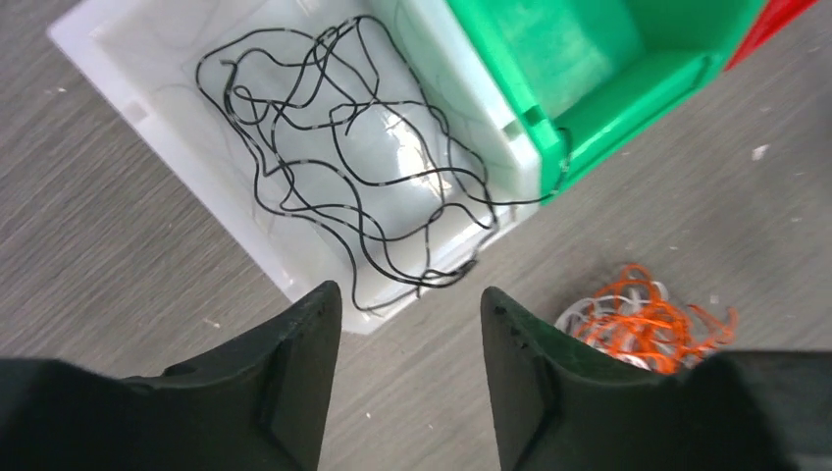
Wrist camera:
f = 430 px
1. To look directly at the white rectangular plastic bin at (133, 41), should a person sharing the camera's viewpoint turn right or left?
Left
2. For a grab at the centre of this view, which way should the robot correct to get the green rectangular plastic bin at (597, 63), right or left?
Right
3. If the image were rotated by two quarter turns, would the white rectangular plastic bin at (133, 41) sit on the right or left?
Right
